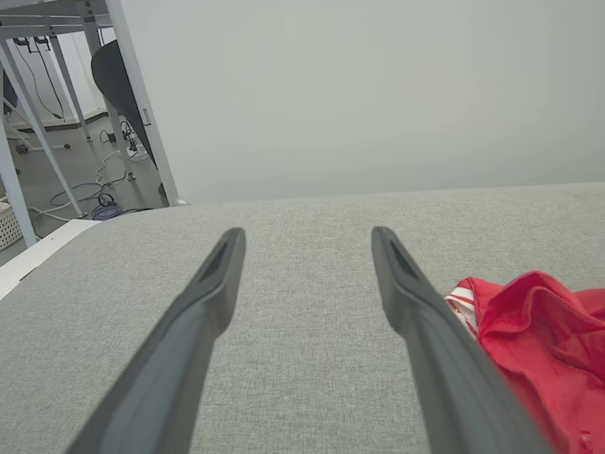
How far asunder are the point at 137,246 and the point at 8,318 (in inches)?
5.60

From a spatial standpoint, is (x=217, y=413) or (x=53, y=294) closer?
(x=217, y=413)

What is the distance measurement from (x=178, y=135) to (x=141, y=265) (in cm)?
40.8

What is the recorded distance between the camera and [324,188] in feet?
2.348

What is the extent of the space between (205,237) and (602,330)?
0.352 metres

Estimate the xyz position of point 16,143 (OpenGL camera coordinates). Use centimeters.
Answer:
(-211.6, 61.6, -220.9)

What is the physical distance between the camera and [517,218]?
0.359 meters

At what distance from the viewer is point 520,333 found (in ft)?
0.658

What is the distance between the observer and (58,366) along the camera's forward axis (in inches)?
9.72

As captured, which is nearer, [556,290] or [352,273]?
[556,290]

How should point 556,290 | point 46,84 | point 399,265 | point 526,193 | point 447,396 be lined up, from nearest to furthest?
point 447,396 → point 399,265 → point 556,290 → point 526,193 → point 46,84

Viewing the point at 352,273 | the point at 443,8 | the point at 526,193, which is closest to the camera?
the point at 352,273

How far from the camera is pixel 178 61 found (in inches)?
22.96

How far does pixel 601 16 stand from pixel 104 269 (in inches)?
33.00

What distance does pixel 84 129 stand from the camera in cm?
233.3

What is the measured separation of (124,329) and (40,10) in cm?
128.8

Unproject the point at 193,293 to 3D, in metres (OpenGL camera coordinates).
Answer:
(-0.027, -0.016, -0.078)

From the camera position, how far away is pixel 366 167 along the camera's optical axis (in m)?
0.681

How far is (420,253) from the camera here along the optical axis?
0.316m

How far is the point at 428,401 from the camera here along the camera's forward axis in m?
0.070

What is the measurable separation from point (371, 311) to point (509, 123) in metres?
0.560

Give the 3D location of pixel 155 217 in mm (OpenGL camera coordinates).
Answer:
(-214, 14, -458)

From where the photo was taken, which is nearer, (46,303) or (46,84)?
(46,303)
